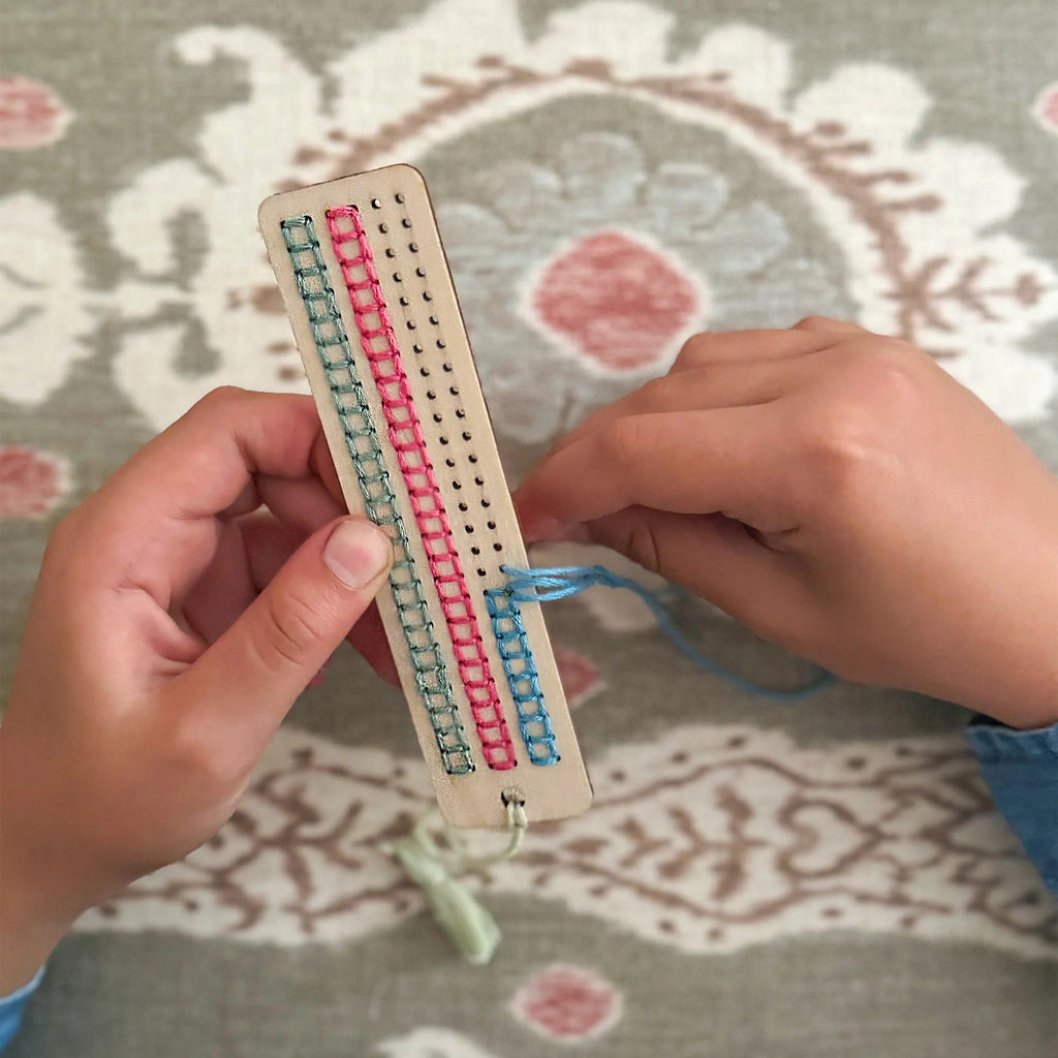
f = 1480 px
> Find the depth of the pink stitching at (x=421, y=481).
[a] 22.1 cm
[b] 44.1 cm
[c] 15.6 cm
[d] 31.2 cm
d
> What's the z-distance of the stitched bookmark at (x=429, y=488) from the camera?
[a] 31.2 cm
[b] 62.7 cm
a
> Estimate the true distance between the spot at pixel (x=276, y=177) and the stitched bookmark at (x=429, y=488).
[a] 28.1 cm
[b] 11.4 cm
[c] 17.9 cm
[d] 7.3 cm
b
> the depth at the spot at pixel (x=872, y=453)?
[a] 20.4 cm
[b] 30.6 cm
b
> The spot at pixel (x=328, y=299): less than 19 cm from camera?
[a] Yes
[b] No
b
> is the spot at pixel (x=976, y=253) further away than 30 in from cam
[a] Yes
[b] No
b
